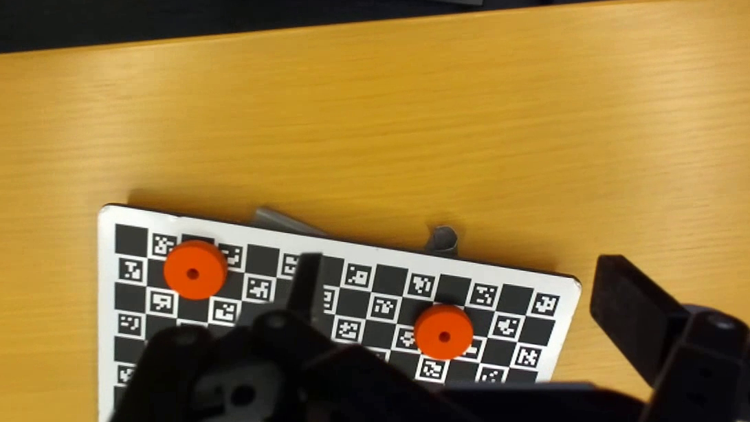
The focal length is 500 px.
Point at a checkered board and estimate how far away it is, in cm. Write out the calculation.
Pixel: (385, 284)
Endpoints: (98, 316), (571, 316)
Size in pixels = 571 - 98 = 473 px
Real size ≈ 30.3 cm
Depth = focal length * real size / size in pixels = 500 * 30.3 / 473 = 32.0 cm
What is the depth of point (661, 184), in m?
0.318
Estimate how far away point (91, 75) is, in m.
0.301
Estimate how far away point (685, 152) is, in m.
0.313
